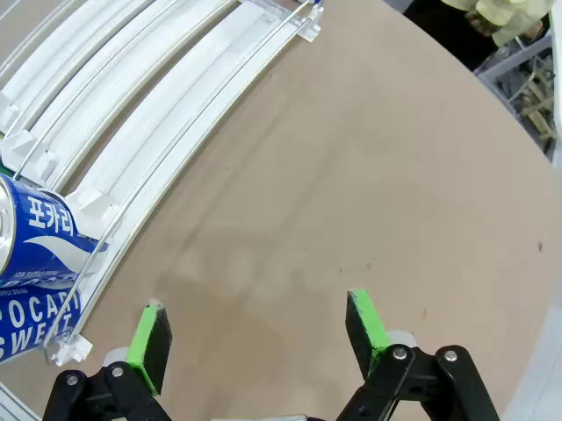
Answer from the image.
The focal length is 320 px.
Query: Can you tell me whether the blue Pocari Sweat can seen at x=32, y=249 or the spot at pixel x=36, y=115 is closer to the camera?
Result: the blue Pocari Sweat can seen at x=32, y=249
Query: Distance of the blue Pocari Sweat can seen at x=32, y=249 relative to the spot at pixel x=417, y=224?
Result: 11.9 in
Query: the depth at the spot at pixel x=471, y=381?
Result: 2.9 in
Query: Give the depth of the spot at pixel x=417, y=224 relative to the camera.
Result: 11.5 in
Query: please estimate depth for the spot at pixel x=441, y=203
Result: 11.9 in
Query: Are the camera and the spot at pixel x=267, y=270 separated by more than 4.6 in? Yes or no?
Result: yes
